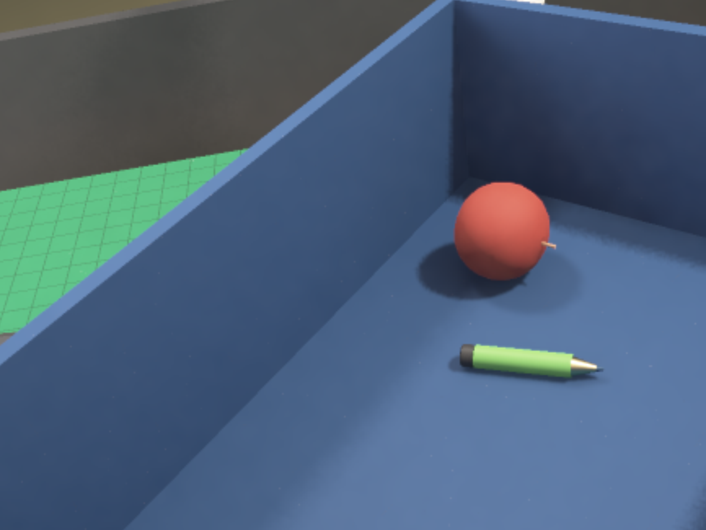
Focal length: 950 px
farther item, pixel (553,25) vs pixel (211,75):
pixel (211,75)
sensor-to-marker near (525,361) distance:
0.649m
pixel (620,145) camera range:
0.739m
